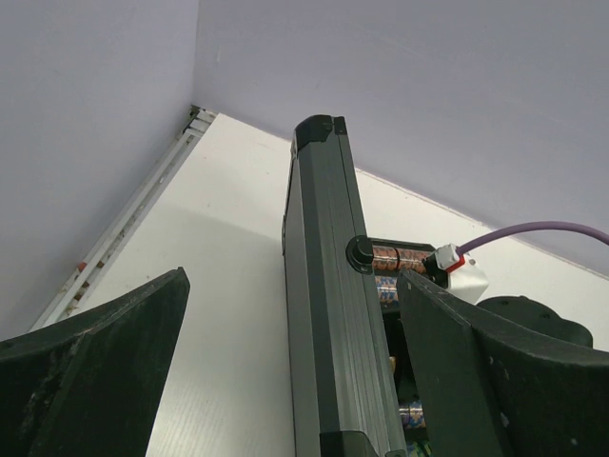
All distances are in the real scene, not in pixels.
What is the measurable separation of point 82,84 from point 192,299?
27.2cm

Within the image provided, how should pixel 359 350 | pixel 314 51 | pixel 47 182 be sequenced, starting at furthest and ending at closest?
pixel 314 51 > pixel 47 182 > pixel 359 350

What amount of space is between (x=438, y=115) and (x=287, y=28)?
27.9cm

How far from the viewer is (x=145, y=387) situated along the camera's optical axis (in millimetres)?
112

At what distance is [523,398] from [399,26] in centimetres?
57.8

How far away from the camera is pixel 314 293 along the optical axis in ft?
0.86

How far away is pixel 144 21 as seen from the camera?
0.44 m

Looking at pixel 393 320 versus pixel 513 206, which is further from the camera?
pixel 513 206

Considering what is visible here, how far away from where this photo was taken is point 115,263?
0.48 metres

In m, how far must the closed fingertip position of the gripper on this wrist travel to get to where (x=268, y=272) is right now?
0.40

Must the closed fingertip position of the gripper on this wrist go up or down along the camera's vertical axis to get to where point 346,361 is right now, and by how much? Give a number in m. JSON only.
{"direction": "down", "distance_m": 0.060}

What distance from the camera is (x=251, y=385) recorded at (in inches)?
17.45

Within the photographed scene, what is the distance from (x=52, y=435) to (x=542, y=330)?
26.6 centimetres

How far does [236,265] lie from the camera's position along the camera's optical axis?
53.0 cm

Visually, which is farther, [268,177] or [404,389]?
[268,177]

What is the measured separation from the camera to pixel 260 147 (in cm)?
68.3

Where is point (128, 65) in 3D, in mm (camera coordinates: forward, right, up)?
(446, -216, 203)

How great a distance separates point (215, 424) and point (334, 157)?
1.031ft

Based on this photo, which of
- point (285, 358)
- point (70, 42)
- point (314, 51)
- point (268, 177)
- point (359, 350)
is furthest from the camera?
point (268, 177)

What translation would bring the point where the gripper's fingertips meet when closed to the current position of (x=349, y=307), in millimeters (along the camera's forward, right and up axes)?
(103, 35, -31)

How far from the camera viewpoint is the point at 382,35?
0.55 m

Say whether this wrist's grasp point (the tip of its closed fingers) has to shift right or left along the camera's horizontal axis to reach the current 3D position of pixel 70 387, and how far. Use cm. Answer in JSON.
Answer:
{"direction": "left", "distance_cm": 4.3}

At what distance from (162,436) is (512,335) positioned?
1.343 ft

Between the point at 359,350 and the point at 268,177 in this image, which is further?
the point at 268,177

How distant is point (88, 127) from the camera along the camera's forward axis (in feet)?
1.35

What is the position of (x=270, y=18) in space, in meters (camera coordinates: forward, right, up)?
(0.565, -0.056, 0.328)

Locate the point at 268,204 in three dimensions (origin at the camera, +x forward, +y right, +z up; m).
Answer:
(0.612, -0.063, 0.047)
